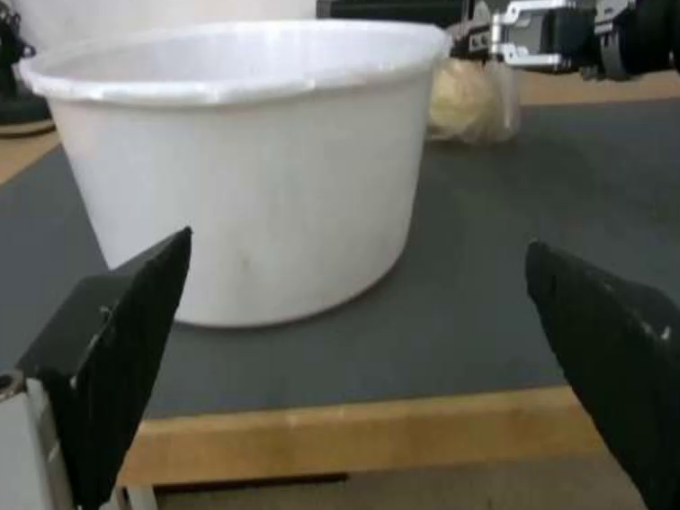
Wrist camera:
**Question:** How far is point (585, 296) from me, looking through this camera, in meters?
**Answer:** 0.103 meters.

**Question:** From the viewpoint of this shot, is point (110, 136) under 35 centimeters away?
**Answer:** Yes.

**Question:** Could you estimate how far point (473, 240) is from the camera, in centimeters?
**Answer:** 28.0 centimeters.

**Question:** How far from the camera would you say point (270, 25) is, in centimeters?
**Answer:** 35.7 centimeters.

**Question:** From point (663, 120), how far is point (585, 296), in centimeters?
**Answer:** 49.5 centimeters.

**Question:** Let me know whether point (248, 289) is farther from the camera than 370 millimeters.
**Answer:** No.

